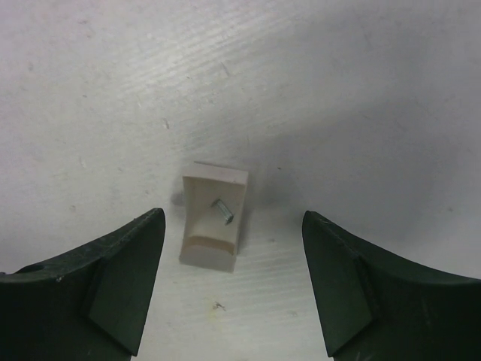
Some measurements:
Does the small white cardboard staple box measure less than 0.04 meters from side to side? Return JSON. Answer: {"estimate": true}
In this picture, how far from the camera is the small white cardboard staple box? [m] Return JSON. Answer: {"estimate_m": 0.161}
